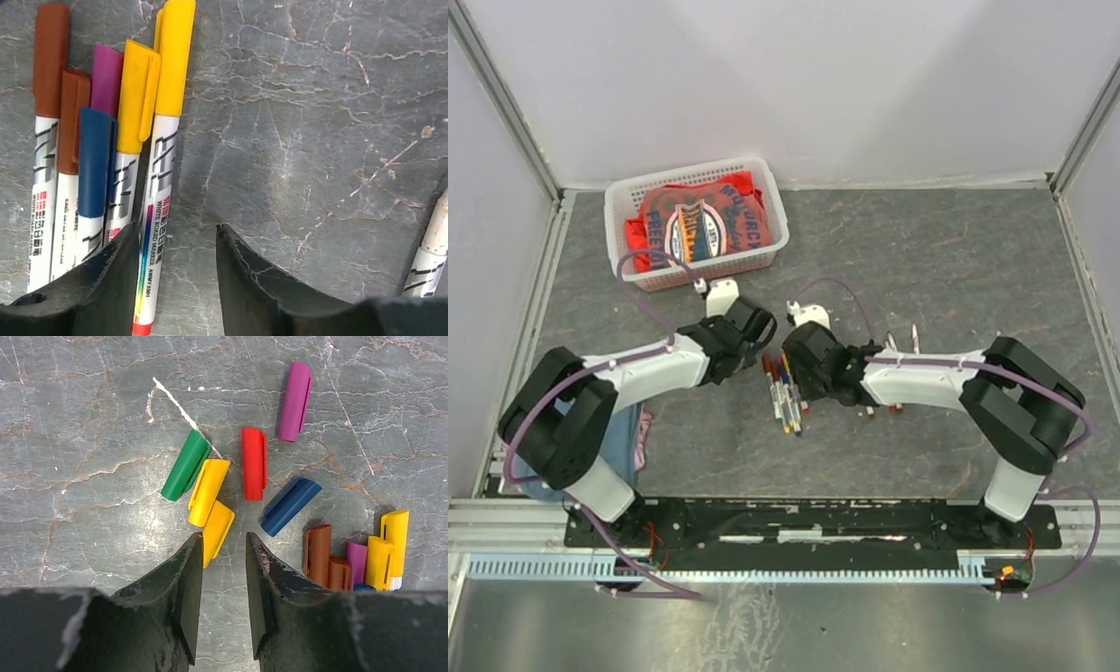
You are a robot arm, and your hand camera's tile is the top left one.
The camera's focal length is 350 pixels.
Looking through the camera, the uncapped white pen at 434,240 is about 0.136 metres away.
The off-center distance of the uncapped white pen at 434,240 from the gripper centerline is 0.101 metres right.
